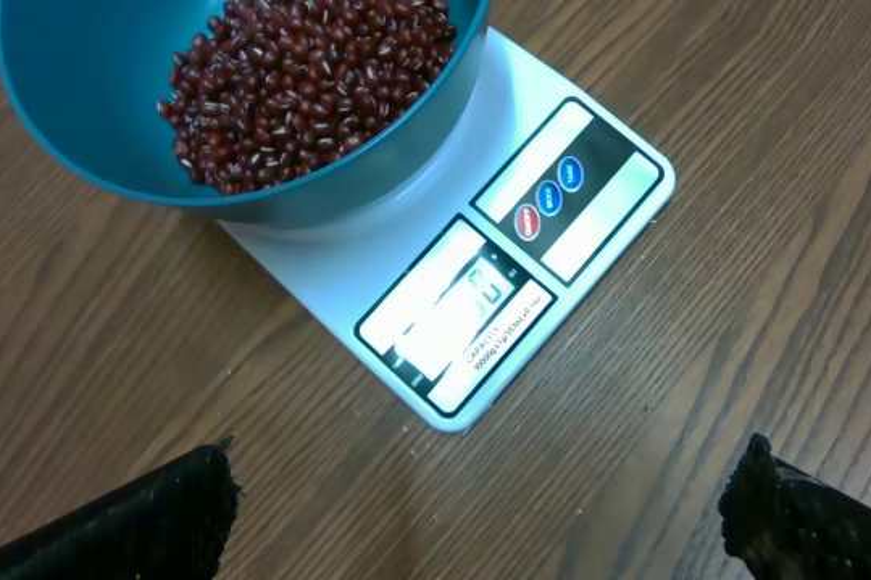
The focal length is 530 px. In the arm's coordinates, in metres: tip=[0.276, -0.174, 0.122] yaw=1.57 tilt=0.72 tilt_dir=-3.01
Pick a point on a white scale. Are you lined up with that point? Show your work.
White scale: pixel (444, 279)
Going straight down, the gripper lands at: (522, 450)
Gap right in the picture ≈ -0.032 m
Gap up in the picture ≈ 0.070 m
Picture right, in the arm's axes = (cos(yaw), sin(yaw)) = (cos(1.57), sin(1.57)) = (0.001, 1.000)
Picture up, in the arm's axes = (-sin(yaw), cos(yaw)) = (-1.000, 0.001)
Move = gap right * picture right + gap up * picture up = -0.032 * (0.001, 1.000) + 0.070 * (-1.000, 0.001) = (-0.070, -0.032) m
Goal = tip + move = (0.276, -0.174) + (-0.070, -0.032) = (0.206, -0.206) m
Distance to move = sqrt((-0.070)^2 + (-0.032)^2) = 0.077 m
Lined up (within 0.02 m)? 0.077 >= 0.02, so no
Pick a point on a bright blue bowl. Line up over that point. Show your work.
Bright blue bowl: pixel (86, 50)
Going straight down, the gripper lands at: (522, 450)
Gap right in the picture ≈ -0.160 m
Gap up in the picture ≈ 0.144 m
Picture right, in the arm's axes = (cos(yaw), sin(yaw)) = (cos(1.57), sin(1.57)) = (0.001, 1.000)
Picture up, in the arm's axes = (-sin(yaw), cos(yaw)) = (-1.000, 0.001)
Move = gap right * picture right + gap up * picture up = -0.160 * (0.001, 1.000) + 0.144 * (-1.000, 0.001) = (-0.144, -0.160) m
Goal = tip + move = (0.276, -0.174) + (-0.144, -0.160) = (0.132, -0.334) m
Distance to move = sqrt((-0.144)^2 + (-0.160)^2) = 0.215 m
Already lined up (within 0.02 m)? 0.215 >= 0.02, so no
